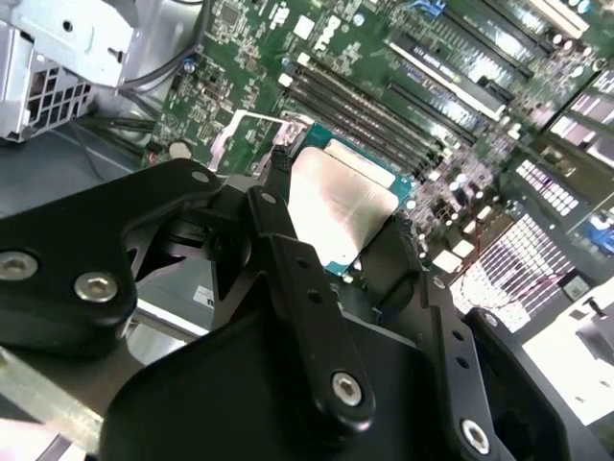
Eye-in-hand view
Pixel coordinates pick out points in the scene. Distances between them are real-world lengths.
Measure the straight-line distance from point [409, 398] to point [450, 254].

301 millimetres

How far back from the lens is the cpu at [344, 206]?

146 millimetres

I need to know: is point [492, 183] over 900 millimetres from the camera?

No

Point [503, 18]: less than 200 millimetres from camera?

No

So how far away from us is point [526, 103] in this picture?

307 millimetres

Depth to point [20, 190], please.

268 millimetres

